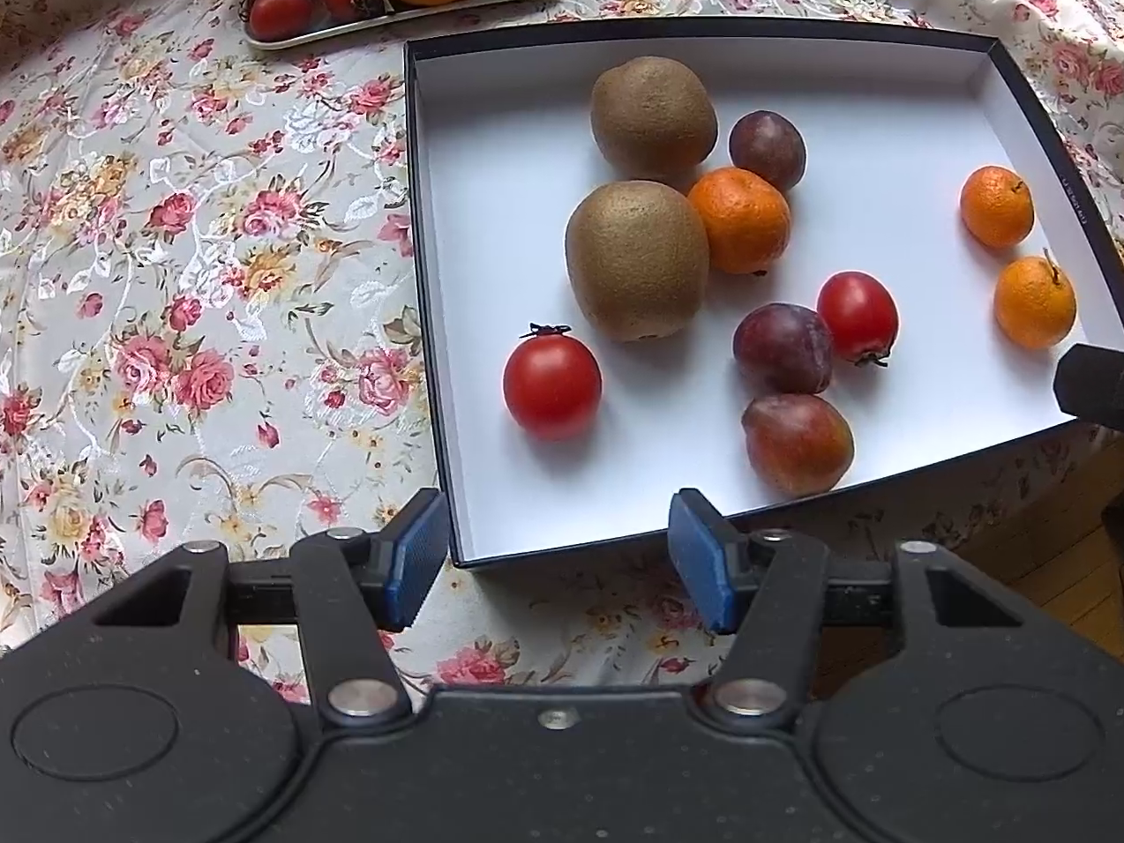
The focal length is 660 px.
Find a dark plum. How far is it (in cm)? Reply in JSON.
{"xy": [768, 151], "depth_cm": 25.5}
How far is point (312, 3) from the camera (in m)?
0.320
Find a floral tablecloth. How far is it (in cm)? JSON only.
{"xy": [114, 270], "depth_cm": 25.5}
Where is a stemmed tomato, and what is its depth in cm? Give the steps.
Position in the image: (552, 386)
Edges: (515, 348), (588, 421)
Span in the image = sqrt((588 - 515)^2 + (421 - 348)^2) = 103 px
Physical span ≈ 3.4 cm
Distance = focal length * physical span / span in the image = 660 * 3.4 / 103 = 21.8 cm
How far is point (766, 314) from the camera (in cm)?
22.8
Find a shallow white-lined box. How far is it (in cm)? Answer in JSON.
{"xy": [1022, 102], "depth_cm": 27.8}
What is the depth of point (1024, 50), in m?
0.330
